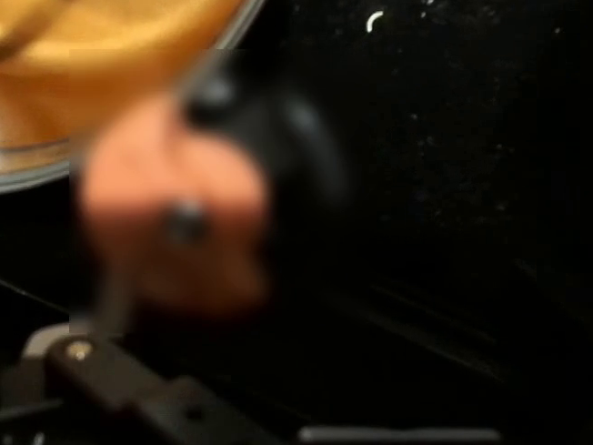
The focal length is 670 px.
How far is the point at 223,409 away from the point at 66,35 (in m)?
0.255

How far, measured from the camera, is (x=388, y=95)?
32.3 centimetres

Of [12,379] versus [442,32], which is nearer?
[12,379]

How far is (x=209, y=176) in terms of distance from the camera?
0.569 ft

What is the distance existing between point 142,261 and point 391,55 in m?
0.182

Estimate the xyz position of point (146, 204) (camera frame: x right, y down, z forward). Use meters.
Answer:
(-0.040, -0.005, 0.173)

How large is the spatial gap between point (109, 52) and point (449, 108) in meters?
0.161

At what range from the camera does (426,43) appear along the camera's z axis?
1.024 feet

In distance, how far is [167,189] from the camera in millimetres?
170

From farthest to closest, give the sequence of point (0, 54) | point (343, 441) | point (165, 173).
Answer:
point (0, 54) → point (165, 173) → point (343, 441)

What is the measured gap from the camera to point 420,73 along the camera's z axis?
0.318m

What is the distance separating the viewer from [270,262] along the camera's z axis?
0.187 meters

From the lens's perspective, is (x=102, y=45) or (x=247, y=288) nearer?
(x=247, y=288)

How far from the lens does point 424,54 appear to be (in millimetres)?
314

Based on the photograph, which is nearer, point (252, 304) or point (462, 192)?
point (252, 304)

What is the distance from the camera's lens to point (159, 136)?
0.549ft

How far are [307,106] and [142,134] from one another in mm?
43

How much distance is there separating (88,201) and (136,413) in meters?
0.102

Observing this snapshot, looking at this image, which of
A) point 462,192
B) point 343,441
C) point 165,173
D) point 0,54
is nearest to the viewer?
point 343,441

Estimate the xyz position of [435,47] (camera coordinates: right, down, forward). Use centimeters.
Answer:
(6.1, -7.9, 31.3)

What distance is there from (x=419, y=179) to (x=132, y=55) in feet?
0.497

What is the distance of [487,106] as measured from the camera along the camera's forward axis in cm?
32.3

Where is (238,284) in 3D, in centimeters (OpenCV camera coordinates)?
(-1.6, 1.7, 18.4)
